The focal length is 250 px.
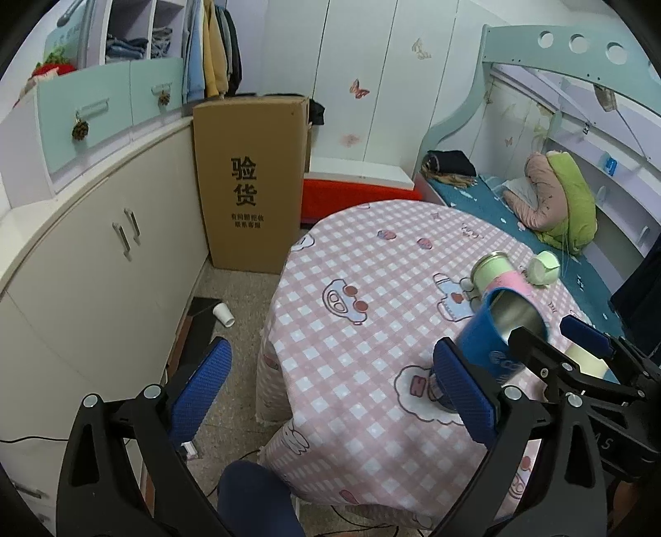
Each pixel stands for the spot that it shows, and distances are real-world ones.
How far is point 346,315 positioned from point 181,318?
95.3cm

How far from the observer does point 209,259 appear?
1.299 metres

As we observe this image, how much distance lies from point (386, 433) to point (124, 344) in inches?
28.64

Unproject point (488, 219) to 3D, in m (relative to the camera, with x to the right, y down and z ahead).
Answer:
(0.865, -0.269, 1.187)

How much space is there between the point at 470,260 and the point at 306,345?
312mm

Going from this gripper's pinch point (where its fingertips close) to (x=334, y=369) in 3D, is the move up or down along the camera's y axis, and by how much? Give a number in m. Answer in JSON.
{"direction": "down", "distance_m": 0.060}

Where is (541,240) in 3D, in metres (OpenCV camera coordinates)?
(1.278, -0.175, 1.147)

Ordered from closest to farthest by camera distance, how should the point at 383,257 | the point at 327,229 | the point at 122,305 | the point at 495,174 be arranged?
the point at 383,257, the point at 327,229, the point at 122,305, the point at 495,174

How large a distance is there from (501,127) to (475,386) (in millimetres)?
2124

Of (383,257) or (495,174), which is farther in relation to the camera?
(495,174)

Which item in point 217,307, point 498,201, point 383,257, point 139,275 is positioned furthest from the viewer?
point 498,201

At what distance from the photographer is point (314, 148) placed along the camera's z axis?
1564mm

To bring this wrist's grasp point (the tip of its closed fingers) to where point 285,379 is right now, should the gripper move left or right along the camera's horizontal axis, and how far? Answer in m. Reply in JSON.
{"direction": "left", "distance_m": 0.041}

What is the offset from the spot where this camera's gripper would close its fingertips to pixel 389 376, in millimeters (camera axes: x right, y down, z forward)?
(58, 70, 97)

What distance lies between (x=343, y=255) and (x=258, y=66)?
145.3 cm

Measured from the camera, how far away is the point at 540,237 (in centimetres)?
115.6

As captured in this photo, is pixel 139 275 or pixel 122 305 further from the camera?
pixel 139 275

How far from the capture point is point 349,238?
1.280ft

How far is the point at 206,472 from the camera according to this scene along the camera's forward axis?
57.7cm

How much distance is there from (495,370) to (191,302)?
1.218 meters

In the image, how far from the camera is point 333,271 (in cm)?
33.0

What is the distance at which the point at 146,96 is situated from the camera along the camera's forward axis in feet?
1.808

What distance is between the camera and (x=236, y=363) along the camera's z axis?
912 millimetres

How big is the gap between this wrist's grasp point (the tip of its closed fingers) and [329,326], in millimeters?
137

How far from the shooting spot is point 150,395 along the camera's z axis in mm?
61

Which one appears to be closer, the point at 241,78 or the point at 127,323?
the point at 127,323

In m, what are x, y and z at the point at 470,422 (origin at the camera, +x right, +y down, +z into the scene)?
(0.050, 0.054, 0.068)
